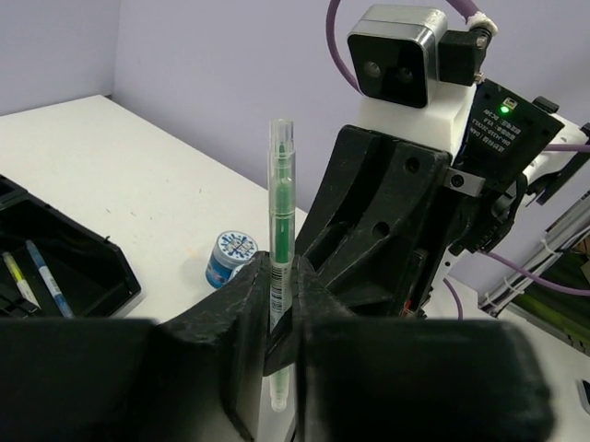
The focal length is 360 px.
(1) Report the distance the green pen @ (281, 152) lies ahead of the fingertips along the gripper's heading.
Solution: ~1.4 cm
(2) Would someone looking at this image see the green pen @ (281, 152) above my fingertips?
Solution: yes
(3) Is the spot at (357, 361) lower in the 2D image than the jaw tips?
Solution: yes
